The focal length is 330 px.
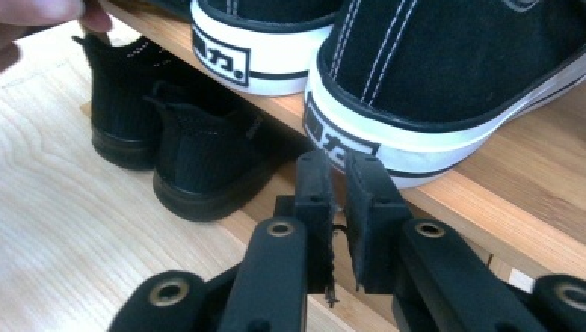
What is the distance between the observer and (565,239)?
0.387ft

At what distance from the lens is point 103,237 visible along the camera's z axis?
0.968 feet

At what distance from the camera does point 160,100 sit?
0.721 ft

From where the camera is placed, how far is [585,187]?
13.9cm

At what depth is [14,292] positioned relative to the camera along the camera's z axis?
0.861 feet

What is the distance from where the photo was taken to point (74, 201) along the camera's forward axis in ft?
1.027

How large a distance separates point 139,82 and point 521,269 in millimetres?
280

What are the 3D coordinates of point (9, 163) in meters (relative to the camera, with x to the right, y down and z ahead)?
(-0.279, -0.002, 0.330)

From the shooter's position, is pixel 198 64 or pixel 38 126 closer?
pixel 198 64

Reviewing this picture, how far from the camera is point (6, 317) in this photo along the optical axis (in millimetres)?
252

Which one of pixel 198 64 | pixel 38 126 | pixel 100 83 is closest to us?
pixel 198 64

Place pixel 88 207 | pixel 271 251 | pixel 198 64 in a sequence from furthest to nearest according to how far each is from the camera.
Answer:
pixel 88 207 > pixel 198 64 > pixel 271 251

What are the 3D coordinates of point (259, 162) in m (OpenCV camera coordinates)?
(-0.031, -0.003, 0.301)

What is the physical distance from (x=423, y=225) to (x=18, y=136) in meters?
0.423

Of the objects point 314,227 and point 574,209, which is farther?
point 574,209

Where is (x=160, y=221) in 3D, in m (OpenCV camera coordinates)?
(-0.123, 0.051, 0.310)

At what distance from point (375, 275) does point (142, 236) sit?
0.892ft

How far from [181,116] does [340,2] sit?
5.59 inches

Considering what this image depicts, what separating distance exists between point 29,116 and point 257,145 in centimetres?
27.2

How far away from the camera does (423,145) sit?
112mm

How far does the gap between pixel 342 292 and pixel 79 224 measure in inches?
9.51

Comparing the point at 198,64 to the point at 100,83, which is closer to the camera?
the point at 198,64

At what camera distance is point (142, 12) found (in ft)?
0.585
